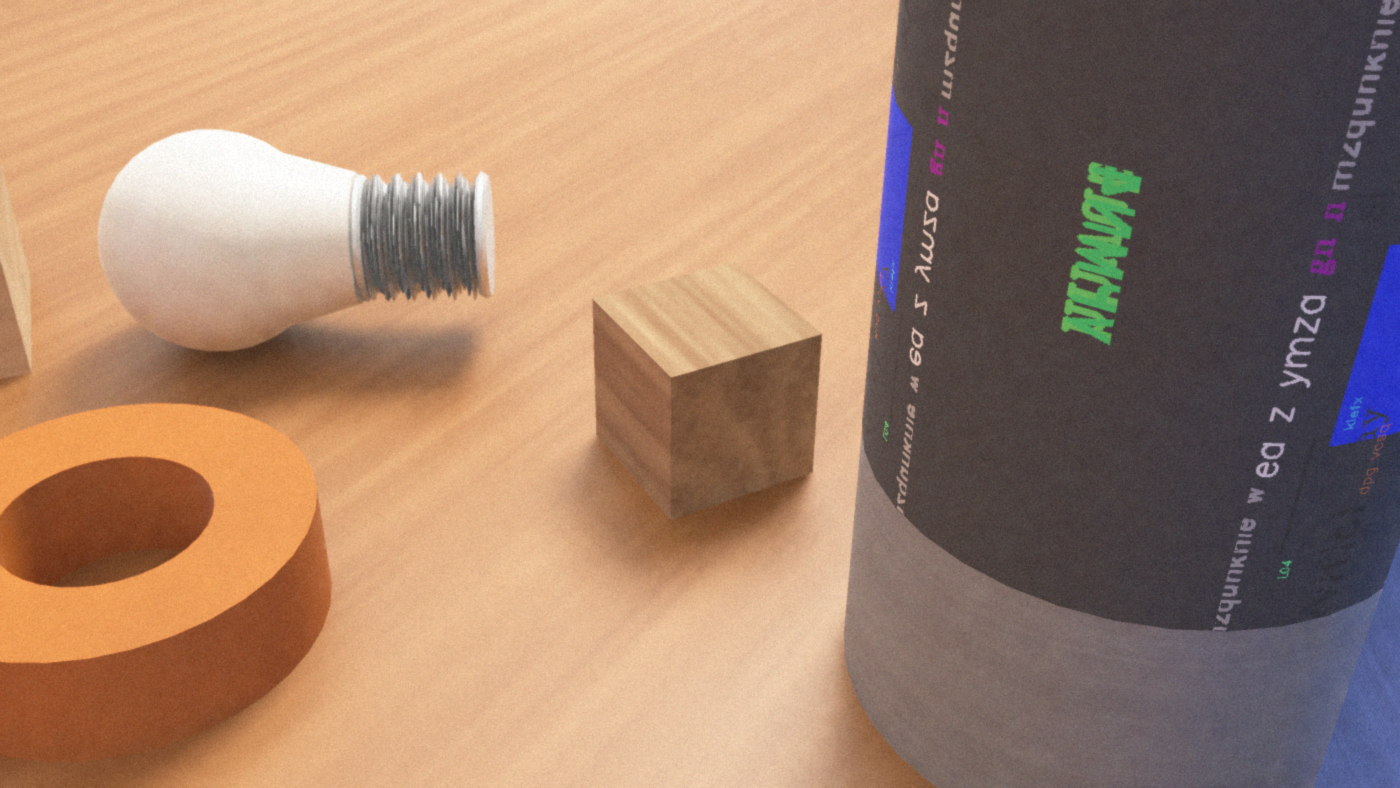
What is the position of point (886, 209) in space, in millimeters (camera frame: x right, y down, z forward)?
(23, -23, 187)

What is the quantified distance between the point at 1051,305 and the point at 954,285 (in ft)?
0.04

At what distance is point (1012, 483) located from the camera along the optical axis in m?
0.18

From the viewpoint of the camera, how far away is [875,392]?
0.20 meters

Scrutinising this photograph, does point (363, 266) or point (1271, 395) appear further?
point (363, 266)

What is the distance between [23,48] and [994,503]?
1.219 feet

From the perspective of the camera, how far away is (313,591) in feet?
0.75

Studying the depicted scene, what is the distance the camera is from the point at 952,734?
202 millimetres

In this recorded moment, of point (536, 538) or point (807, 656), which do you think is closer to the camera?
point (807, 656)

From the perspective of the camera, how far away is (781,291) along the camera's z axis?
326 millimetres

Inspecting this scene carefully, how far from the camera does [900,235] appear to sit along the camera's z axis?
0.594 ft

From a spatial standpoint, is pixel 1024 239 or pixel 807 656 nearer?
pixel 1024 239

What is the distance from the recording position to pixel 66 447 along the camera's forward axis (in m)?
0.24

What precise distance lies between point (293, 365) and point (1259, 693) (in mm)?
193

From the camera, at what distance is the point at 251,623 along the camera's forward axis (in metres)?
0.21

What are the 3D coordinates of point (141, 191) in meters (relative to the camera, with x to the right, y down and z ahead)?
(-0.103, -0.038, 0.276)

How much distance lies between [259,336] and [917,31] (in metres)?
0.17
